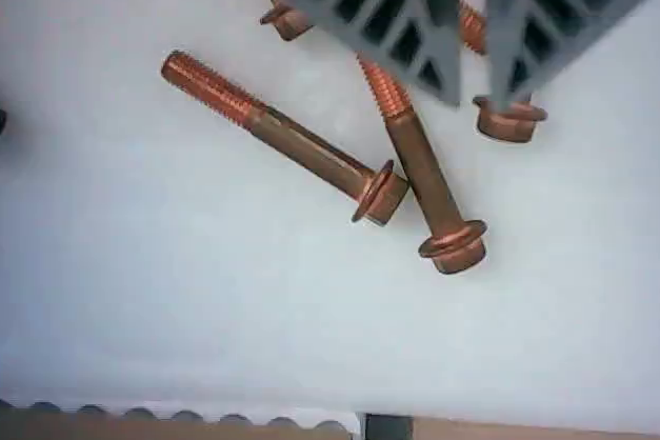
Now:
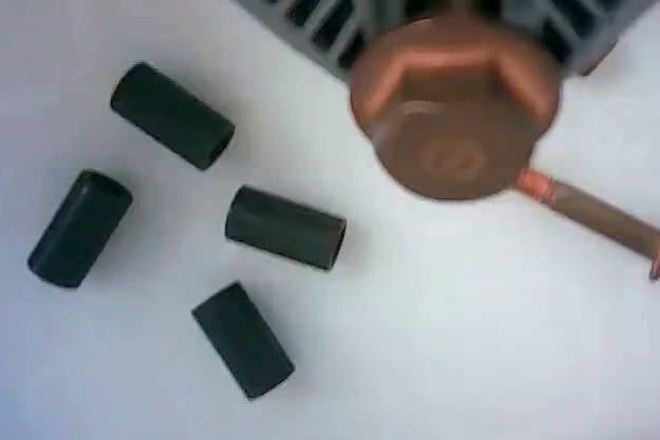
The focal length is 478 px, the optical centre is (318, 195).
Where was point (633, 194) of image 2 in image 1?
out of view
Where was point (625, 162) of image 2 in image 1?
out of view
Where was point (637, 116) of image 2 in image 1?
out of view
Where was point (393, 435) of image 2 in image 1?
out of view
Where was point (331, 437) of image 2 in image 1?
out of view
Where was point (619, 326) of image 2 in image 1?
out of view
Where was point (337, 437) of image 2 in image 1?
out of view
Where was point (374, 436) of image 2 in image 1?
out of view
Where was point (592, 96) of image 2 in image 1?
out of view
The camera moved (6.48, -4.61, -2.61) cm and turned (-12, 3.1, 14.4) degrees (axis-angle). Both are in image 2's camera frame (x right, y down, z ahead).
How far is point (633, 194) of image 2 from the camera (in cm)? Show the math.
In image 1: out of view, so can't triangulate
Estimated depth ≈ 33.4 cm
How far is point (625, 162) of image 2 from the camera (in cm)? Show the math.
In image 1: out of view, so can't triangulate
Estimated depth ≈ 33.6 cm
